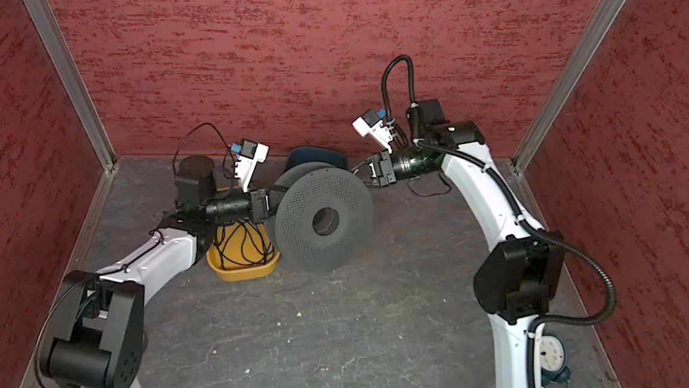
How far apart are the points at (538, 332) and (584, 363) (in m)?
0.385
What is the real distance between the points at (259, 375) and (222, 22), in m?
0.749
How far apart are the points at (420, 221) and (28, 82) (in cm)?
95.8
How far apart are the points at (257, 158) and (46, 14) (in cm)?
58.8
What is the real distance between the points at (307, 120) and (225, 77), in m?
0.243
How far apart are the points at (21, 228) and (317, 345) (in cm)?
65.8
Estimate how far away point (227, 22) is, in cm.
94.7
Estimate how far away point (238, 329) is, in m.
0.920
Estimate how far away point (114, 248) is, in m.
1.056
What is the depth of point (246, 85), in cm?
107.8
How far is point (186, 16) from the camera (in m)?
0.938
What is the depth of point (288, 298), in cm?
96.8
